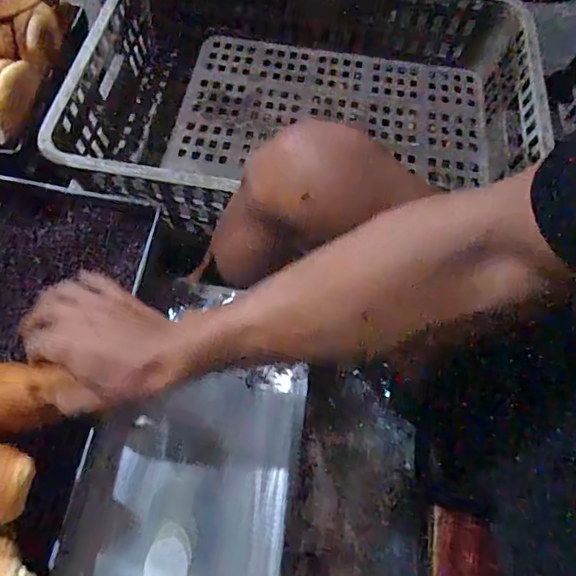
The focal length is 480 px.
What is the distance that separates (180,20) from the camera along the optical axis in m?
0.733

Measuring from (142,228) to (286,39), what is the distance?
1.661ft

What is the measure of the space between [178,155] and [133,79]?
14.9 cm

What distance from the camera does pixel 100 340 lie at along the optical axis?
0.341 m

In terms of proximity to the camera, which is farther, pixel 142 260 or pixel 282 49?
pixel 282 49

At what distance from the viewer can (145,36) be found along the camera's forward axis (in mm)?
718

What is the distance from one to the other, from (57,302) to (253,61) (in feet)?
1.915

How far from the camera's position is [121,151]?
2.229 ft

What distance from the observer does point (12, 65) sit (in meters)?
0.655

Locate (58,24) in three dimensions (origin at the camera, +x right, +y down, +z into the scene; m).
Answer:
(-0.391, -0.449, 0.738)

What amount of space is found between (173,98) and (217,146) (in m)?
0.135

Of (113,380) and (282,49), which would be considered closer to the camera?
(113,380)

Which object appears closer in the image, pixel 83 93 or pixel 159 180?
pixel 159 180

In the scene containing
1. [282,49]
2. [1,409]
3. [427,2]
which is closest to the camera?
[1,409]

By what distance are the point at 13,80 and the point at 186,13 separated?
0.965 feet

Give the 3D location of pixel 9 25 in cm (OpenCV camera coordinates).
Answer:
(-45.7, -43.0, 70.7)

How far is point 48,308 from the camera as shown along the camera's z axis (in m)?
0.374

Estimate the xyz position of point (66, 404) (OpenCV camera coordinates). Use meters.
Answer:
(-0.171, 0.086, 0.374)

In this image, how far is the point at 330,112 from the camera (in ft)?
2.492

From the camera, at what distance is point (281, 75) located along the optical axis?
778 mm

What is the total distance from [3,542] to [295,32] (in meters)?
0.788

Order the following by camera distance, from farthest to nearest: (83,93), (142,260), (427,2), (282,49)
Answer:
1. (282,49)
2. (427,2)
3. (83,93)
4. (142,260)

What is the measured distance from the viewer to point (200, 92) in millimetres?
741
